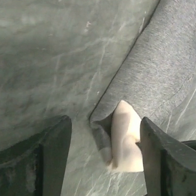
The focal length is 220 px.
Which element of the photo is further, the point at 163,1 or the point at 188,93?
the point at 188,93

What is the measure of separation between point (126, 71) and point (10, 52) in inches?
3.38

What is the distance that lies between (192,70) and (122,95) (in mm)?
103

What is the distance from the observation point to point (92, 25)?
0.445 feet

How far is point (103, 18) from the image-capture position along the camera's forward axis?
13.9 cm

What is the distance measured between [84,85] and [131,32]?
5.3 centimetres

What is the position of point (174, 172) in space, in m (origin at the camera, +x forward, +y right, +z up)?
(0.068, 0.025, -0.024)

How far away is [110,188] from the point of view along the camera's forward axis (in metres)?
0.227

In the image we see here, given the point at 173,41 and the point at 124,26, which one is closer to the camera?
the point at 124,26

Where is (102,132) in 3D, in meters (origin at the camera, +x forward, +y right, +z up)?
(0.174, 0.004, -0.027)

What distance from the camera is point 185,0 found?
172 mm

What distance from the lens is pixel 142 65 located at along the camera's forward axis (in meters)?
0.169

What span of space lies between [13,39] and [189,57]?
0.523 feet

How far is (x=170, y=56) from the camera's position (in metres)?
0.182

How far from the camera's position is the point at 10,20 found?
0.108 meters

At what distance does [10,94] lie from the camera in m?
0.124

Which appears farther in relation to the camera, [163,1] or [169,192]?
[163,1]
